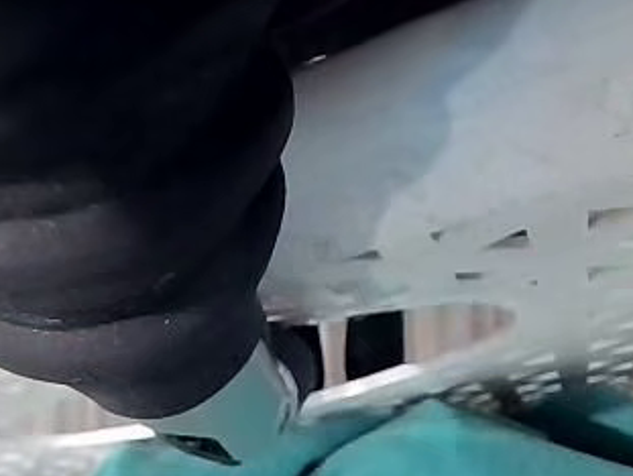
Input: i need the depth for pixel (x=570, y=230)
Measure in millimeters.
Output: 89 millimeters
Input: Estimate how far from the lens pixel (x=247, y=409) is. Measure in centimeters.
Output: 9.3 centimeters
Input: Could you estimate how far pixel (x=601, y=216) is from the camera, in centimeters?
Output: 8.6 centimeters
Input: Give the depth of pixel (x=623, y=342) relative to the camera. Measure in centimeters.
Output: 15.0 centimeters
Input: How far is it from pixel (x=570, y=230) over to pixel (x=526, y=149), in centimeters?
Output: 1.8 centimeters
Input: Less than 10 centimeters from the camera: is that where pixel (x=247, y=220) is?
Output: yes
